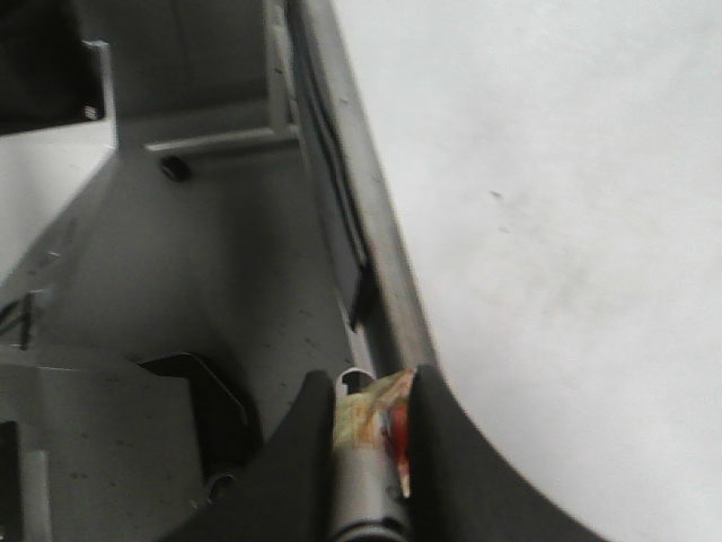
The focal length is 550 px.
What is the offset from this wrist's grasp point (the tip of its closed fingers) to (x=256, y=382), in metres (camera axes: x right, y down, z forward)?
(-0.223, 0.219, 1.013)

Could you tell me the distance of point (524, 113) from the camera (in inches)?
10.33

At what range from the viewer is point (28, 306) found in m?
0.47

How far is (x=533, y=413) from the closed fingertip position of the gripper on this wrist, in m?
0.15

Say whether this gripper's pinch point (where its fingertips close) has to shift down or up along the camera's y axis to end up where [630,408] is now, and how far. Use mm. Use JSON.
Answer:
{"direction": "down", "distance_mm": 26}

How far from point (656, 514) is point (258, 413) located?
97.6 centimetres

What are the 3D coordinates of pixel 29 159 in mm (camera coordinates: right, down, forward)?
(-253, -75, 420)

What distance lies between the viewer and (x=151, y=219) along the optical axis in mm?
1255

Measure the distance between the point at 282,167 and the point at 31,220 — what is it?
36.82 inches

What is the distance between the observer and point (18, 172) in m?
0.42

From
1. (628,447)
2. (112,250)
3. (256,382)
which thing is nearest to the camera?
(628,447)

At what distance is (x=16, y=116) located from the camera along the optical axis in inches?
16.39

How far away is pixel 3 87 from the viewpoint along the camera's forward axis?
15.52 inches

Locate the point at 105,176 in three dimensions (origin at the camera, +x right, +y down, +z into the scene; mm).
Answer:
(-205, -65, 439)

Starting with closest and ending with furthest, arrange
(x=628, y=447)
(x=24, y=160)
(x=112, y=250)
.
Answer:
(x=628, y=447) → (x=24, y=160) → (x=112, y=250)

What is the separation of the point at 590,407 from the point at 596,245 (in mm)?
67

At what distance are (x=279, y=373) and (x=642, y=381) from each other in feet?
3.23

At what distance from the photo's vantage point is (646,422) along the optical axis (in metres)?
0.21

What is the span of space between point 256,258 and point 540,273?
104.1 centimetres

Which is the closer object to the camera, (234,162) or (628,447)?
(628,447)

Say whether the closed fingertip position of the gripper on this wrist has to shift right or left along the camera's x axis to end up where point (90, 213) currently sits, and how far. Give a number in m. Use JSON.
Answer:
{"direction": "left", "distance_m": 0.224}

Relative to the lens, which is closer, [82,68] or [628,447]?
[628,447]

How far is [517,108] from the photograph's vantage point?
265mm

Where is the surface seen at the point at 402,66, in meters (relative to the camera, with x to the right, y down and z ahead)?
(0.021, -0.110, 0.316)

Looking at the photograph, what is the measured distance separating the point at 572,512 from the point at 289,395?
0.94 metres

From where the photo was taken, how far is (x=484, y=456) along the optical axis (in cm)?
7.8

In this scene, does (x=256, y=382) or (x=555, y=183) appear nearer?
(x=555, y=183)
